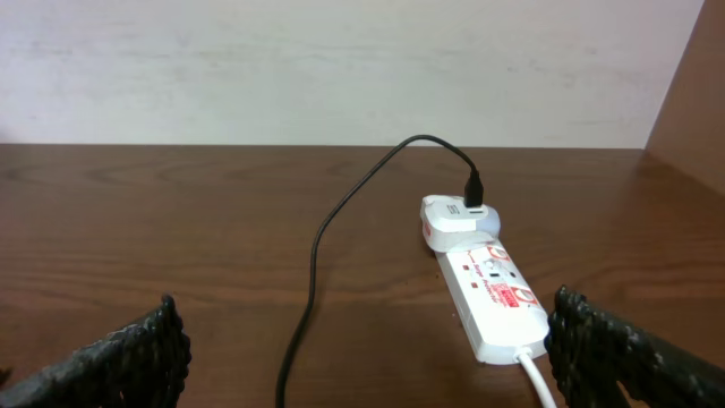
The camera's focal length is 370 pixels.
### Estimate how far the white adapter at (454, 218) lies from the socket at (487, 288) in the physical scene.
7 cm

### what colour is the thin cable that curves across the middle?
it's black.

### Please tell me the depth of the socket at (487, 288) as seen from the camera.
31 cm

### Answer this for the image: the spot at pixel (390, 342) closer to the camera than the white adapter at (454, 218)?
yep

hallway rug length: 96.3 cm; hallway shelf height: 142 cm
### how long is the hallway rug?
the hallway rug is 96.3 cm long.

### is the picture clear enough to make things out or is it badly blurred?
it's fairly clear, with the main objects easy to make out.

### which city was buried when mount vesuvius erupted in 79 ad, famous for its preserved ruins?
pompeii

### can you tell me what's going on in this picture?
a white power strip with a plug-in adapter and a black cable attached sits on a brown wood-look surface, with dark textured gripper fingers at the lower left and right.

